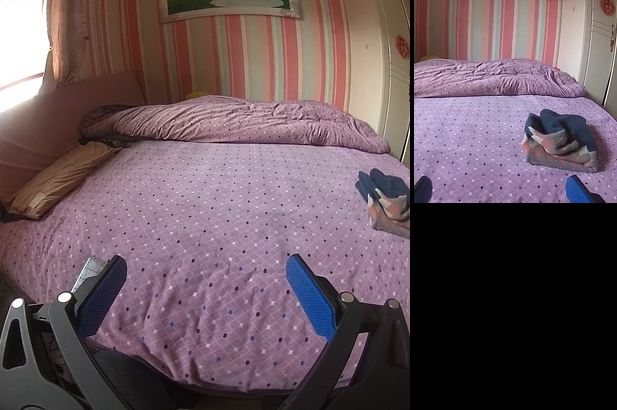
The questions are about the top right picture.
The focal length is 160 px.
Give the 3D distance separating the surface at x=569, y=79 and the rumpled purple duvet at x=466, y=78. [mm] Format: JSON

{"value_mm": 876}

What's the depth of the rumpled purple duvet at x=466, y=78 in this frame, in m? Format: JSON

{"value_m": 1.080}

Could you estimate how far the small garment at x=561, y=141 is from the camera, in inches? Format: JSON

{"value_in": 18.7}

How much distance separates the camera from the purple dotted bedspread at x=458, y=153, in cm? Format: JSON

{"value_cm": 52.5}

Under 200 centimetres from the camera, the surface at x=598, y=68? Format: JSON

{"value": true}

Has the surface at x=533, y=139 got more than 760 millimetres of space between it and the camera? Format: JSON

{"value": false}

